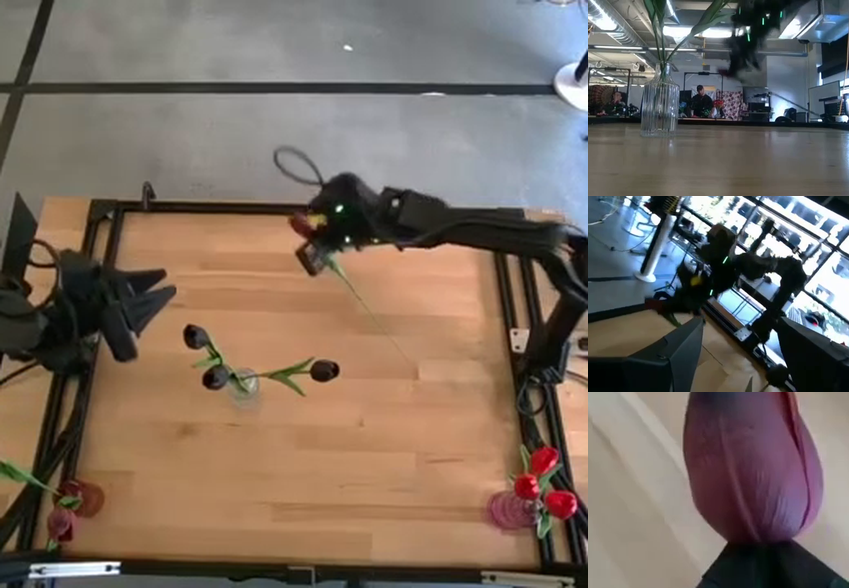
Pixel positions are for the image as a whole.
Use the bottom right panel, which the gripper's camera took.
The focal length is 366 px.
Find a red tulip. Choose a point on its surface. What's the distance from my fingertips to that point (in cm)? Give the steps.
Where the fingertips would meet: at (752, 551), depth: about 10.9 cm
Red tulip: at (751, 453), depth: about 9.0 cm
Forward = object depth - fingertip depth = 9.0 - 10.9 = -1.9 cm
Right of the fingertips: about -0.2 cm
Down from the fingertips: about -2.7 cm
Straight-line distance = sqrt(forward^2 + right^2 + down^2) = sqrt((-1.9)^2 + (-0.2)^2 + (-2.7)^2) = 3.3 cm
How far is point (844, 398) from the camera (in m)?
0.279
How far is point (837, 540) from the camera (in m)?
0.249
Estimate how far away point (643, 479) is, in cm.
28.7
